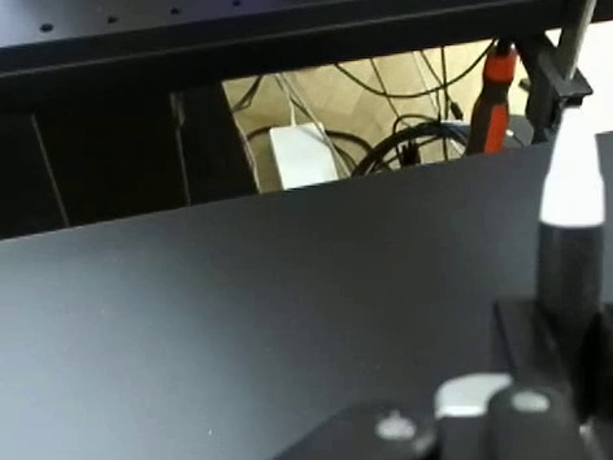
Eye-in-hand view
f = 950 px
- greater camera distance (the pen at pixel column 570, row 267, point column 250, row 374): Point column 250, row 374.
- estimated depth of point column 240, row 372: 16.5 inches.
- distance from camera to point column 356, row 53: 20.0 inches.
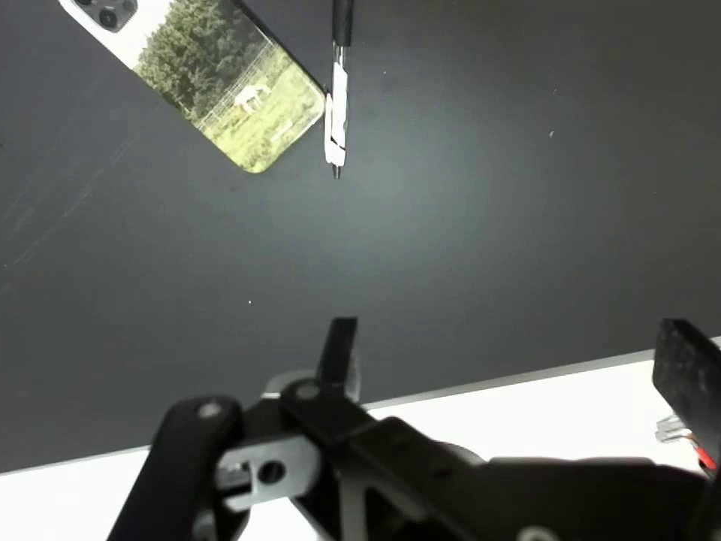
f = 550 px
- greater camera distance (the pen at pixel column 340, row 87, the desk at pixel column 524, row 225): The desk.
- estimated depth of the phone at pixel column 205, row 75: 13.6 inches.
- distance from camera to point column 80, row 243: 16.0 inches.
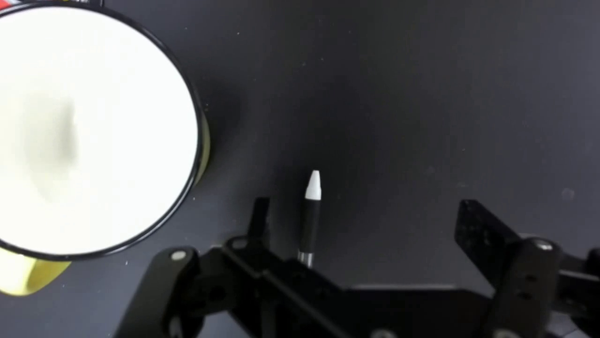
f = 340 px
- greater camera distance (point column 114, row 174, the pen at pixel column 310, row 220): The pen at pixel column 310, row 220.
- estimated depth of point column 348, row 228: 9.5 inches.
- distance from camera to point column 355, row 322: 2.9 inches.
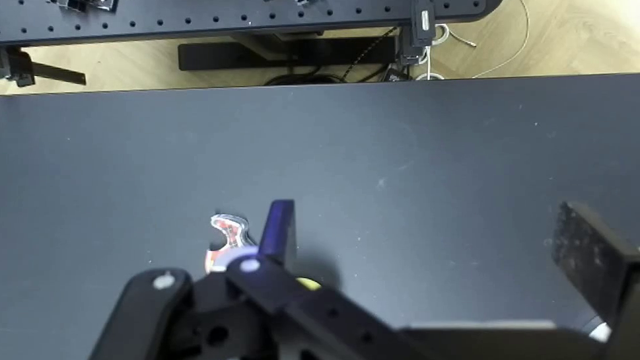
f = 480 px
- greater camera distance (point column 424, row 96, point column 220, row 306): Point column 424, row 96.
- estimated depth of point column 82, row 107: 23.8 inches.
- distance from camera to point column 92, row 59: 51.6 inches.
